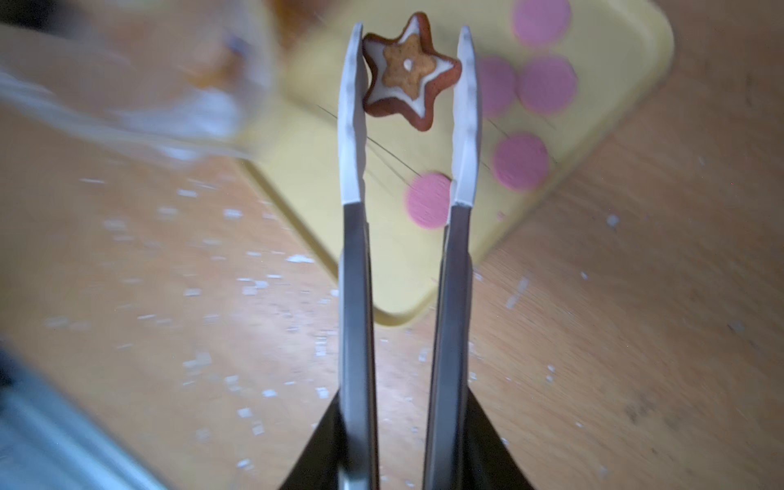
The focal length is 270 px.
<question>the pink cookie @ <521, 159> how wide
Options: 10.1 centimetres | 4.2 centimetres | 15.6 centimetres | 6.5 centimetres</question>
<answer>4.2 centimetres</answer>
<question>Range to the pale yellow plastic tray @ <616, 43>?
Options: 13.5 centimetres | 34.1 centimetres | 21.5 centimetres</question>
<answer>21.5 centimetres</answer>
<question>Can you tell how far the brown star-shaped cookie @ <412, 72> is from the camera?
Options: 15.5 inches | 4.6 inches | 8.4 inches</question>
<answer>4.6 inches</answer>
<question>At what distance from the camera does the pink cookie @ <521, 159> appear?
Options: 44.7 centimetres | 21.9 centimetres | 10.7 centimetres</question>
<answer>21.9 centimetres</answer>
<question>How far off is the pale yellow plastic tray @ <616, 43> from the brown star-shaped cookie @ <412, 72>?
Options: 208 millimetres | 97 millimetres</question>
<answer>208 millimetres</answer>
